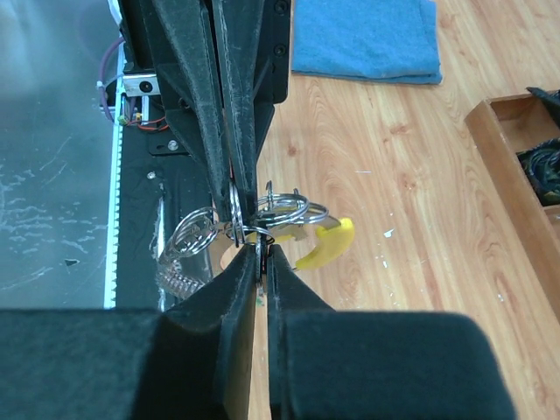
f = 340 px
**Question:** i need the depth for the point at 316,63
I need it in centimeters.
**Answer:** The camera is 52.7cm from the point at 316,63.

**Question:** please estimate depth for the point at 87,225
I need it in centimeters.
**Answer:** Estimated at 42.1cm.

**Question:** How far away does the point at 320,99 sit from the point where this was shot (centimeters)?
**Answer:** Roughly 52.1cm from the viewpoint.

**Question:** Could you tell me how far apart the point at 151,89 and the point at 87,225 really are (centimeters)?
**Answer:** Close to 32.3cm.

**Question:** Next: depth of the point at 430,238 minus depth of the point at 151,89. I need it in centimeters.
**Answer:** Close to 28.8cm.

